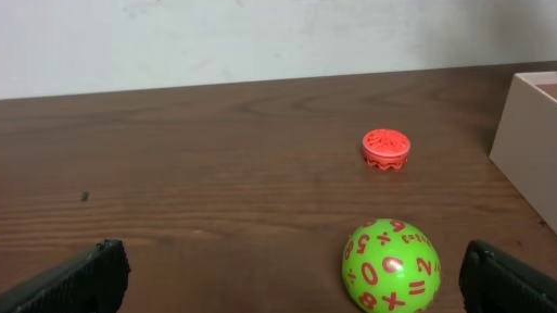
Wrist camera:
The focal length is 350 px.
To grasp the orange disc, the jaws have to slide right.
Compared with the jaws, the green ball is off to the right.
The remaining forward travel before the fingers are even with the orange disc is 10.9 inches.
